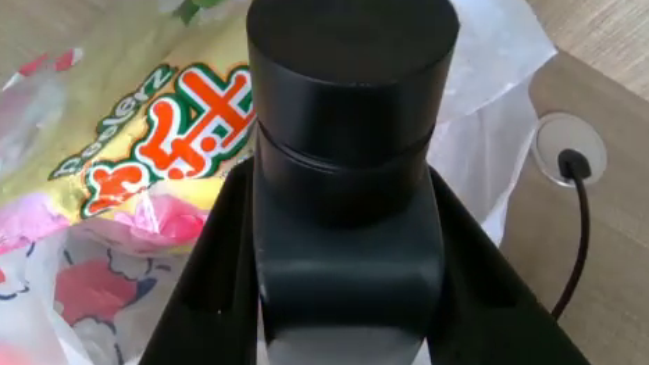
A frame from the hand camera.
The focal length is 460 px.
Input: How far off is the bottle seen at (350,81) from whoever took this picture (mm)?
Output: Estimated at 60 mm.
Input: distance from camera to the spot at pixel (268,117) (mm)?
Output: About 71 mm from the camera.
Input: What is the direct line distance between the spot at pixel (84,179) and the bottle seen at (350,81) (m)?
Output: About 0.124 m, straight-line.
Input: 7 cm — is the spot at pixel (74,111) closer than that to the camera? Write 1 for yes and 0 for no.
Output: 0
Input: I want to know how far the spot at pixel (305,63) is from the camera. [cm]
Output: About 6.2 cm from the camera.
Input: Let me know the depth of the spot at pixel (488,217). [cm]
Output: Close to 25.5 cm.
